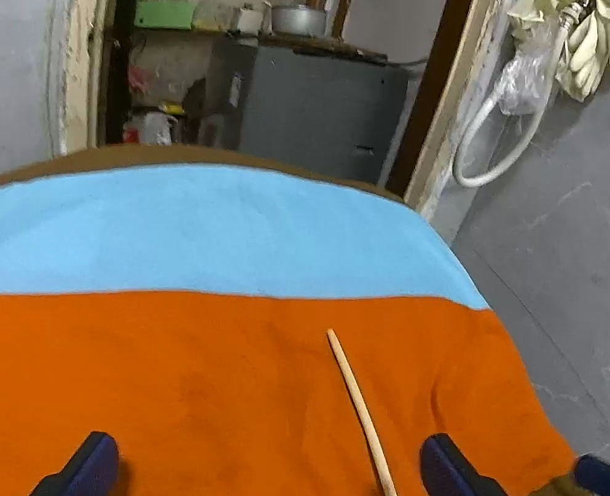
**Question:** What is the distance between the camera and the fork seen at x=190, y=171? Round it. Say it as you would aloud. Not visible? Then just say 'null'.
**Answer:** null

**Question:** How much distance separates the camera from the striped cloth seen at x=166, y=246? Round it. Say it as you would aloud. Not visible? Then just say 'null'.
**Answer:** Twenty-two centimetres

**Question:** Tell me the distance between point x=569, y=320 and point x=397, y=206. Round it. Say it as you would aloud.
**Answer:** Forty-eight centimetres

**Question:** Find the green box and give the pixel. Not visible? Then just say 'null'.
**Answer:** x=164, y=15

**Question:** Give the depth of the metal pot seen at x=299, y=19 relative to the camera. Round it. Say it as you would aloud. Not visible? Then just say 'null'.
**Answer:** One hundred fourteen centimetres

